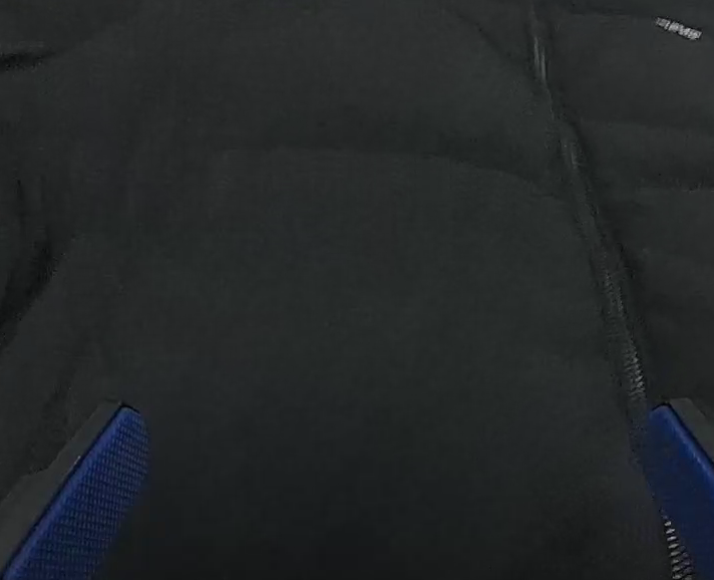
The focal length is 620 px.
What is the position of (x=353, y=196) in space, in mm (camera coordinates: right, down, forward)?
(-1, -32, 213)

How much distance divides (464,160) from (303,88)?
76 mm

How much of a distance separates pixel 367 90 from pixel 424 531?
0.597 feet

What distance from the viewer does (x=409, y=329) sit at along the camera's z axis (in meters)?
0.179

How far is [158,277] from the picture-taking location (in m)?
0.192

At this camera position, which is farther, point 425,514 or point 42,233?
point 42,233

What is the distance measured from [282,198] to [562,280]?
9.9 cm

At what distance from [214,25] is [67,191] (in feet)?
0.394

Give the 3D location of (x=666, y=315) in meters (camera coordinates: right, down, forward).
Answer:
(0.102, 0.010, 0.187)

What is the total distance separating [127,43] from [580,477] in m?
0.268

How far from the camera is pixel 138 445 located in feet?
0.375

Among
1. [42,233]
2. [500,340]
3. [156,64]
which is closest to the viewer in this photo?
[500,340]

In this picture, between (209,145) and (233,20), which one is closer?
(209,145)

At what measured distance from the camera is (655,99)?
10.65 inches

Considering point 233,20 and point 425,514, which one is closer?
point 425,514

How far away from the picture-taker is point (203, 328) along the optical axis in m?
0.179

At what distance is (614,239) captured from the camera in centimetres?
21.5

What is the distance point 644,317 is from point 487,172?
0.268ft

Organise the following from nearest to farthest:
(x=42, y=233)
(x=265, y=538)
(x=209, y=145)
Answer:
(x=265, y=538) < (x=42, y=233) < (x=209, y=145)

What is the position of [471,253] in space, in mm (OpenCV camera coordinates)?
(37, -12, 196)

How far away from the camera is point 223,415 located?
0.532 ft

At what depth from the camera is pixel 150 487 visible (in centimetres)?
14.9

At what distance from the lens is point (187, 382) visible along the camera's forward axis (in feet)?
0.552
